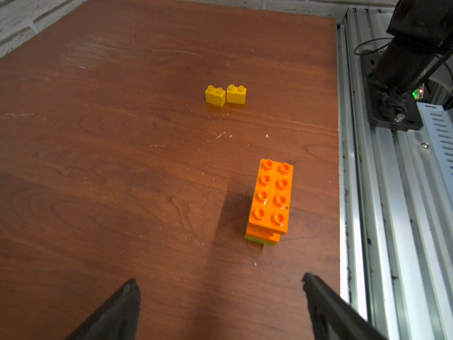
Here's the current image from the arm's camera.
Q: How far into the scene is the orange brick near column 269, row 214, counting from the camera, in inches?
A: 6.6in
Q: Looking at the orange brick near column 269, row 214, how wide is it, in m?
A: 0.033m
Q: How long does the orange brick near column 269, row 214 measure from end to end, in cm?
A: 6.5cm
